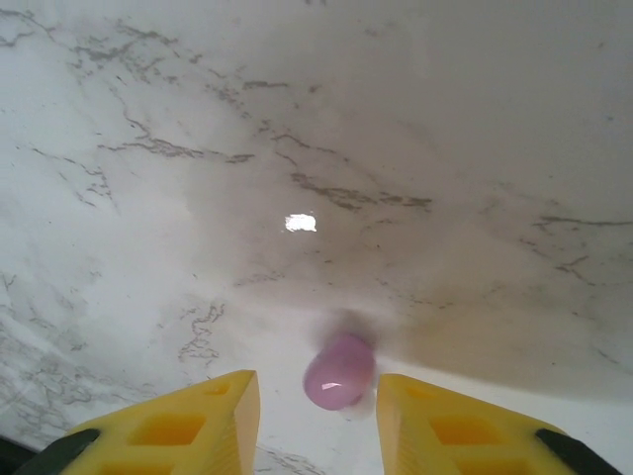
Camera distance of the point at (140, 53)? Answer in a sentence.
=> That's 8.2 cm.
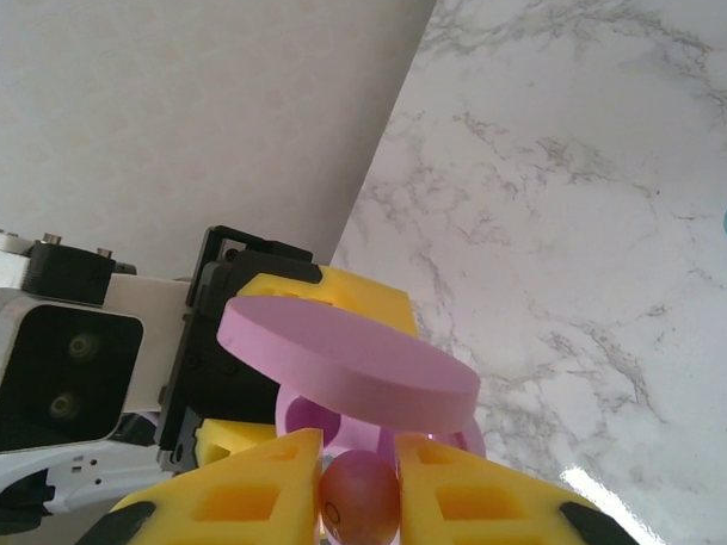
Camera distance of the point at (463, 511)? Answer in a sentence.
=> That's 7.1 cm.
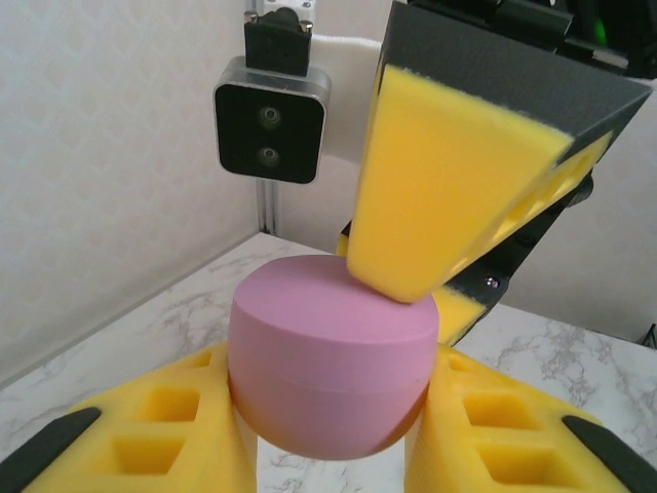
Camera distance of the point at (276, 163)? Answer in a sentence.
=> That's 16.1 cm.
